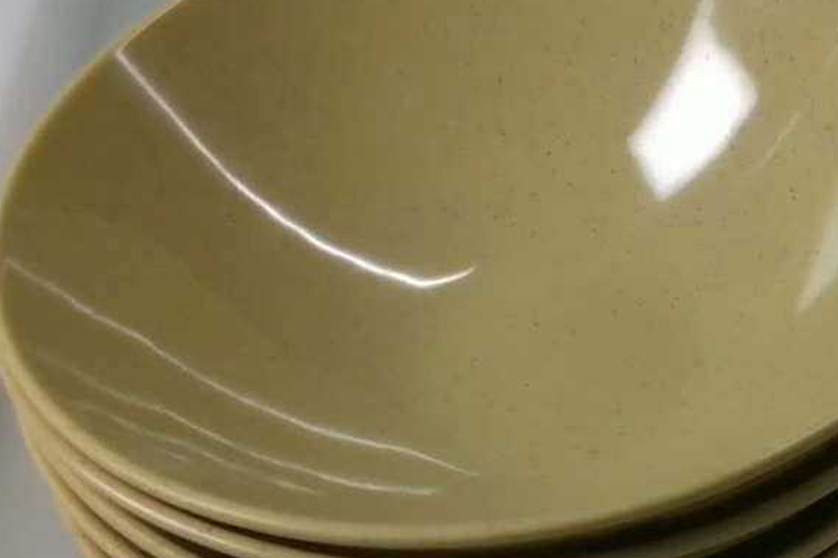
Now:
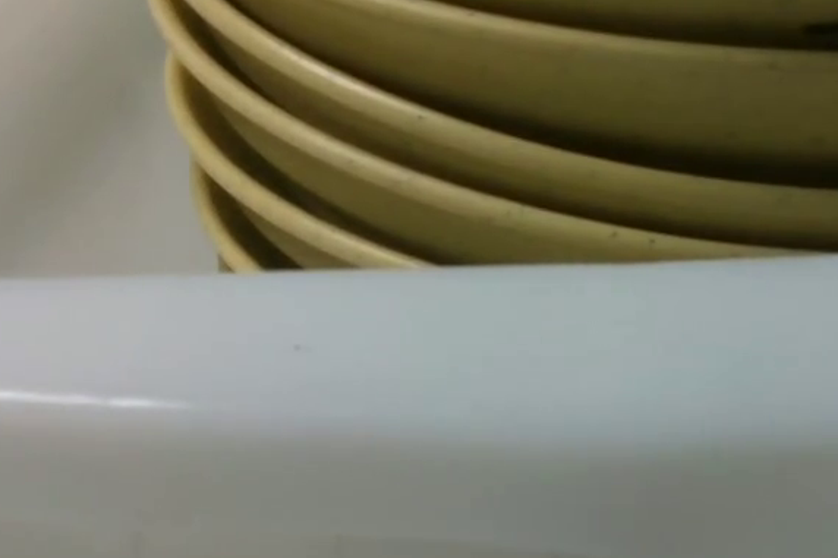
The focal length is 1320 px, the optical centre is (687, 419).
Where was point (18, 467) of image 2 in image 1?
out of view
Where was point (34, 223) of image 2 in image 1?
out of view
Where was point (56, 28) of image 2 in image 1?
out of view
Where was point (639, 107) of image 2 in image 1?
out of view
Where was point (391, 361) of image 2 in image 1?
out of view
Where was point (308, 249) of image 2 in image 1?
out of view
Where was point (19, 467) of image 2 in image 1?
out of view
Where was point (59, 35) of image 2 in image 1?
out of view
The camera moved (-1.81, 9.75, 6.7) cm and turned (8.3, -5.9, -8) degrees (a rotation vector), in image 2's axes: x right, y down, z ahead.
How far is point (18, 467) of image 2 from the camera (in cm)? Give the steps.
Match in image 1: out of view, so can't triangulate
Depth: about 13.1 cm
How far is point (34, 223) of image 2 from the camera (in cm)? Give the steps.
Match in image 1: out of view, so can't triangulate
Depth: about 23.1 cm
